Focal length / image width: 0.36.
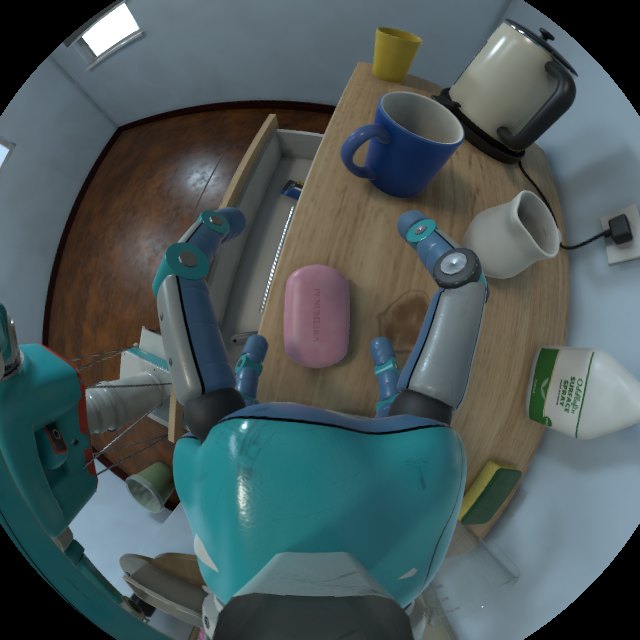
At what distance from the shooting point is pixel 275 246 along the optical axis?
535mm

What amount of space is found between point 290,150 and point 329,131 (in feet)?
1.28

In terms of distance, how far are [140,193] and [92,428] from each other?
145.4cm

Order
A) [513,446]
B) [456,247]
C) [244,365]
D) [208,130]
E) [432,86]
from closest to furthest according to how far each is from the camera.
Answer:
[456,247]
[244,365]
[513,446]
[432,86]
[208,130]

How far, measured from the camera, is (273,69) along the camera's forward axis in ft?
2.36

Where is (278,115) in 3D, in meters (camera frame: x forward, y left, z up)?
(1.057, 0.272, 1.341)

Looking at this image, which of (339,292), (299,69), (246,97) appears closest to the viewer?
(339,292)

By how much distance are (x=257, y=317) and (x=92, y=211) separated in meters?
1.98

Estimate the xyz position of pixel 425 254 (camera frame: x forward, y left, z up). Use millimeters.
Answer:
(71, -36, 22)

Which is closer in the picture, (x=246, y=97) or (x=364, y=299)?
(x=364, y=299)

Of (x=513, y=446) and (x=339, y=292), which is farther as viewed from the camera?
(x=513, y=446)

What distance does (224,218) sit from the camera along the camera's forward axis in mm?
81

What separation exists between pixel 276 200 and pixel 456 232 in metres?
0.47

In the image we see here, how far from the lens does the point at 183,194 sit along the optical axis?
1034mm

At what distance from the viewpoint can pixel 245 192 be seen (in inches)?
17.09

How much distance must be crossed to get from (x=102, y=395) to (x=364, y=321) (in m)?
0.79

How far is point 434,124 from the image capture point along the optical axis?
5.83 inches

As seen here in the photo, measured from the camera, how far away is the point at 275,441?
29 mm

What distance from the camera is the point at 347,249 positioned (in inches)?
8.43

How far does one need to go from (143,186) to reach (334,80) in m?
1.38

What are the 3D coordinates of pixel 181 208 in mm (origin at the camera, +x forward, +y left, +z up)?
(1031, 791, 637)

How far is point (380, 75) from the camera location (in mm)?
217

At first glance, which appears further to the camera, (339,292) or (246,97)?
(246,97)
